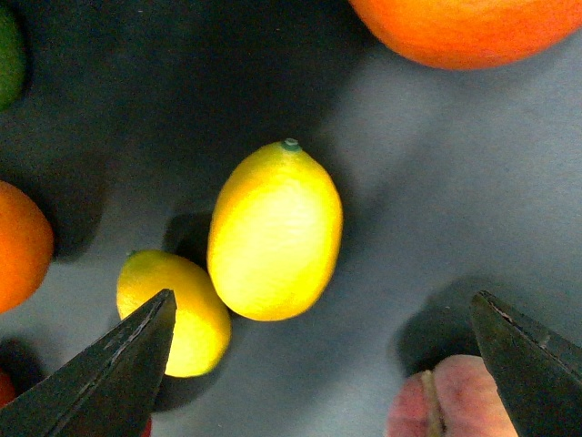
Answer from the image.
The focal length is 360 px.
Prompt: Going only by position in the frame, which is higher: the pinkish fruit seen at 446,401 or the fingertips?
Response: In the frame, the fingertips appear higher than the pinkish fruit seen at 446,401.

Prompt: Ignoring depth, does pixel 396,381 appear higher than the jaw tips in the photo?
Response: No.

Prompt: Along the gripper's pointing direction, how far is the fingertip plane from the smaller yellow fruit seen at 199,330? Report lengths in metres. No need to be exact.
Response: I'd say 0.06 metres.

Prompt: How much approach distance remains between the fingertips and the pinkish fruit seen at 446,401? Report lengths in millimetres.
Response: Roughly 27 millimetres ahead of the tips.

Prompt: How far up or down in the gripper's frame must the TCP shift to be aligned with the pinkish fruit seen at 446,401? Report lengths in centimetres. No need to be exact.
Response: The up/down offset of the pinkish fruit seen at 446,401 from the tool axis, in the gripper's frame, is 8 centimetres down.

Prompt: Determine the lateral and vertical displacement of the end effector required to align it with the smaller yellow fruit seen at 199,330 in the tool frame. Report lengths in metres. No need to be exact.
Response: Shift 0.06 metres to the left and 0.08 metres down.

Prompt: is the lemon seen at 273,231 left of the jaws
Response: yes

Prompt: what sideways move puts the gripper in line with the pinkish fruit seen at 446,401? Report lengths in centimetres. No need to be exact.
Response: Just about 6 centimetres to the right.

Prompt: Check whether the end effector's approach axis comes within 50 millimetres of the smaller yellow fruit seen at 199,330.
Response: no

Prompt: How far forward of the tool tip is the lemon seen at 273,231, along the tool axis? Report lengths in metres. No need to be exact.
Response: About 0.05 metres, forward only.

